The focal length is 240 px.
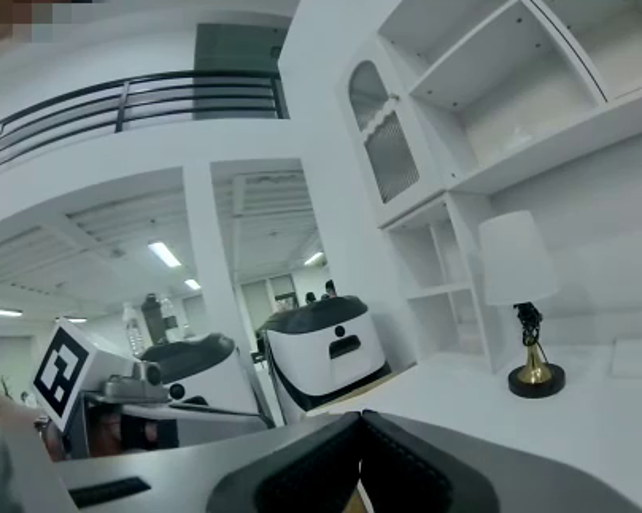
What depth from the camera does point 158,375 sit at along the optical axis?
19.1cm

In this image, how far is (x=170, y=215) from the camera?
106.85 inches

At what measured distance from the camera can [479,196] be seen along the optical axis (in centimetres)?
62.7

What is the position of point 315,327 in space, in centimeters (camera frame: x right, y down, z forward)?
(-3.0, 31.9, 105.1)

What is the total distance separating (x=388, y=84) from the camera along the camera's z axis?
662mm

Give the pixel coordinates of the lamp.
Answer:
(529, 307)

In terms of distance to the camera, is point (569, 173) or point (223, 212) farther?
point (223, 212)

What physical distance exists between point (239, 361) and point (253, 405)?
19.3 centimetres

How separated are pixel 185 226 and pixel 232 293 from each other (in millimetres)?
1926

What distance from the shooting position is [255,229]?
346.8 centimetres

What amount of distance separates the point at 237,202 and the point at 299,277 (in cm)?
144.4

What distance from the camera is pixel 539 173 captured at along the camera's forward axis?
512 millimetres

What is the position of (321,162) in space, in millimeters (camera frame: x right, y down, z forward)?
(-6, -721, 1828)

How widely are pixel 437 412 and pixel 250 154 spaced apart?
217.6cm

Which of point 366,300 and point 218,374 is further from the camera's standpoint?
point 366,300

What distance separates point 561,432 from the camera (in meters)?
0.205

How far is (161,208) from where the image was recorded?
251.7 centimetres

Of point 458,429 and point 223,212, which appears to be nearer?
point 458,429
